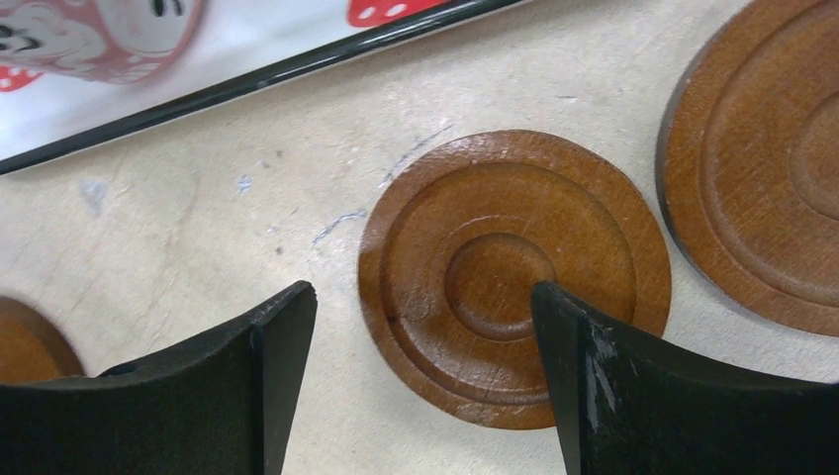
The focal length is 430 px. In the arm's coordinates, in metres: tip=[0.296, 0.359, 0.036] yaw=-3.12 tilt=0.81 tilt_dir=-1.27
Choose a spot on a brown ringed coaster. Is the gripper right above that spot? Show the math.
Brown ringed coaster: pixel (510, 272)
Where the gripper would land: (430, 282)
Error right in the image ≈ 0.028 m
Error up in the image ≈ 0.005 m
Image right, in the arm's axes = (cos(yaw), sin(yaw)) = (cos(-3.12), sin(-3.12)) = (-1.000, -0.022)
Image up, in the arm's axes = (-sin(yaw), cos(yaw)) = (0.022, -1.000)
Move = error right × image right + error up × image up = 0.028 × (-1.000, -0.022) + 0.005 × (0.022, -1.000) = (-0.028, -0.006) m
Target = tip + move = (0.296, 0.359) + (-0.028, -0.006) = (0.268, 0.353) m
Distance to move = √((-0.028)² + (-0.006)²) = 0.029 m
Lined up (within 0.02 m)? 0.029 ≥ 0.02, so no
